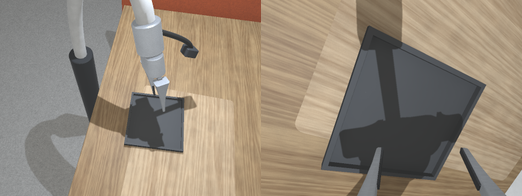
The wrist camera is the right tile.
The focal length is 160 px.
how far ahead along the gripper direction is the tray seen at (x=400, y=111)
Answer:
about 75 mm
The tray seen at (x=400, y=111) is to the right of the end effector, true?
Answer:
nope
